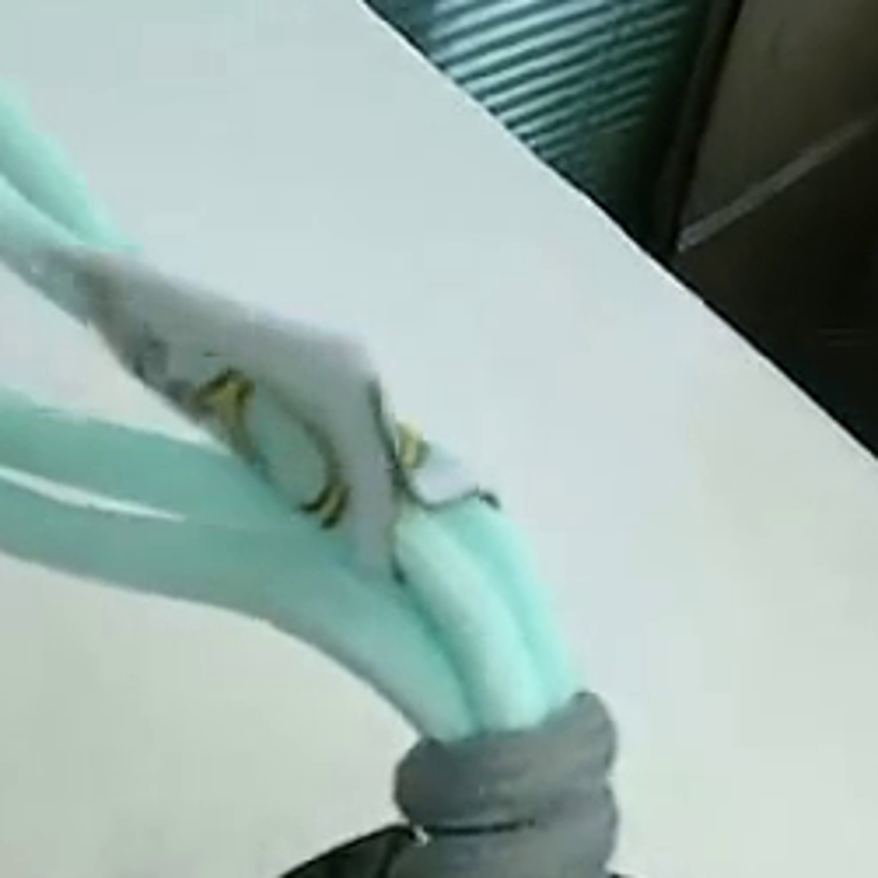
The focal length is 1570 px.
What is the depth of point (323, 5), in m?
0.54
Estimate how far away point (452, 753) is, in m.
0.12
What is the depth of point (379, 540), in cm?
11.5
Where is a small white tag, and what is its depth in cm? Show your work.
Position in the image: (292, 393)
Edge pixels: (221, 438), (310, 330)
Size in the image = sqrt((310 - 221)^2 + (438 - 330)^2) = 140 px
Actual size ≈ 1.0 cm
Distance from the camera = focal length * actual size / size in the image = 1570 * 1.0 / 140 = 11.2 cm
